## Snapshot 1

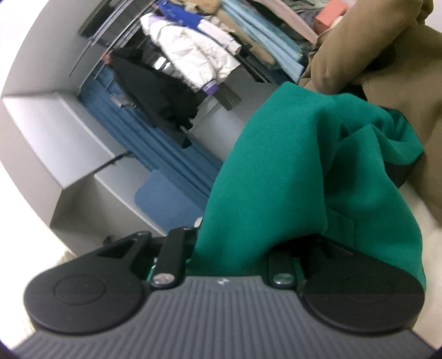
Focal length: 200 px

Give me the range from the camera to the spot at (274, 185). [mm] 75 millimeters
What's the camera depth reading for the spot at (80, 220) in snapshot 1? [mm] 1400 millimeters
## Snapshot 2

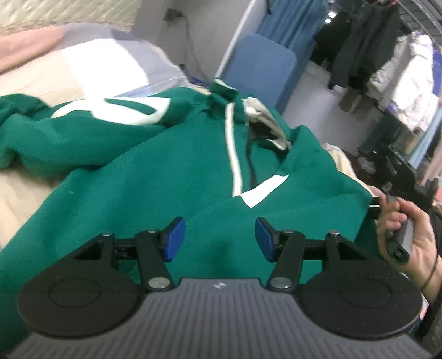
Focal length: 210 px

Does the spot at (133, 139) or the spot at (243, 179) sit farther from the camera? the spot at (243, 179)
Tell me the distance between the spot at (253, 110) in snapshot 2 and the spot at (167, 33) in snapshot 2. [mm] 998 millimeters
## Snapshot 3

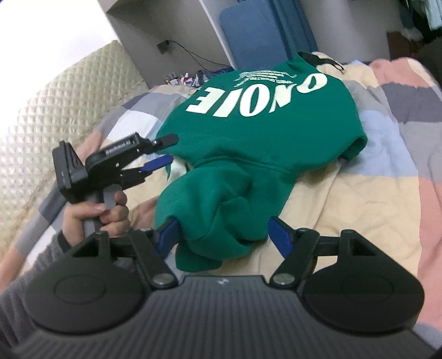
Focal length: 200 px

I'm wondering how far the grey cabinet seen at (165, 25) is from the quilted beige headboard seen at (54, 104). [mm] 1001 millimeters
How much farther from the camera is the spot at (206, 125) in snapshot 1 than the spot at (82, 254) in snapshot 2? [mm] 2169 millimeters
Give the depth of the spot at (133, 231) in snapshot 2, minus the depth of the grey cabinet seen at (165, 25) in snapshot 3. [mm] -1048 millimeters
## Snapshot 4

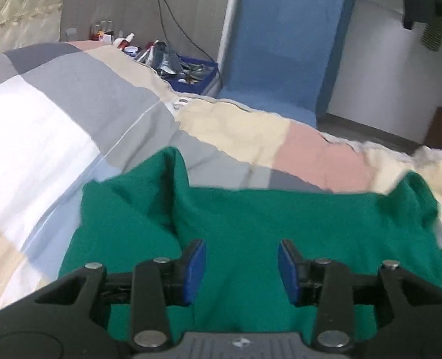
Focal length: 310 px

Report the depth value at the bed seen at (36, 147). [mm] 333 millimeters
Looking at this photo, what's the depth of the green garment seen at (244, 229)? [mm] 326 millimeters
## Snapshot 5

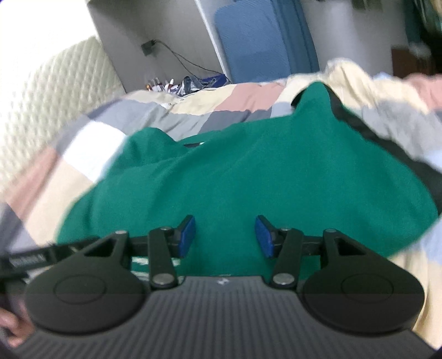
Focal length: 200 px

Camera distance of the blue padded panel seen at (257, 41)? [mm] 1011 millimeters
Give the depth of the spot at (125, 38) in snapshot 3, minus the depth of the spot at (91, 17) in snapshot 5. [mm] 314 millimeters
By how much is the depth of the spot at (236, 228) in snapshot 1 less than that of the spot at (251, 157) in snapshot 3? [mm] 228 millimeters
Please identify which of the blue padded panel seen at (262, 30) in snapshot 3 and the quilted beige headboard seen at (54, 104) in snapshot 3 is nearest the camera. the quilted beige headboard
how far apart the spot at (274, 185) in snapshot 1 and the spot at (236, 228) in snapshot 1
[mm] 23 millimeters
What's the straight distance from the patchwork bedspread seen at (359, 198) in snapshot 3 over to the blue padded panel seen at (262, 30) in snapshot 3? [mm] 1247 millimeters
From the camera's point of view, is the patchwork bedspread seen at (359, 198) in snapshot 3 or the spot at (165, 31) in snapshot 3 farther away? the spot at (165, 31) in snapshot 3
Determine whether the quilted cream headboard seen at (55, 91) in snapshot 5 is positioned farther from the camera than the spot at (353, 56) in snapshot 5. no
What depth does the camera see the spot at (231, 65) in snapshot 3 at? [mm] 1339 millimeters
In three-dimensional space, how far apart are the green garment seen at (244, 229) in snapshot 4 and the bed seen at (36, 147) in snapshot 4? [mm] 270 millimeters
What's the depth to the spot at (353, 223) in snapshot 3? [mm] 228 millimeters
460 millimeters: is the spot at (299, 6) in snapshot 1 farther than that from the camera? yes
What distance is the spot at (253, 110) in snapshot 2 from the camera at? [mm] 534 millimeters
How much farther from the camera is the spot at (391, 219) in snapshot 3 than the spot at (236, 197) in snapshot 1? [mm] 121 millimeters
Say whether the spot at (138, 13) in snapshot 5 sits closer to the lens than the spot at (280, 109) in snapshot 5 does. no
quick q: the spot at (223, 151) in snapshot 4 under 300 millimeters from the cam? no
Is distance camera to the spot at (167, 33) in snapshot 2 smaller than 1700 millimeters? yes
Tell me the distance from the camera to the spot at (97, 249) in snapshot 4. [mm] 235 millimeters
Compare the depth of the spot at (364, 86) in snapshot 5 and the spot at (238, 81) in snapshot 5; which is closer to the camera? the spot at (364, 86) in snapshot 5
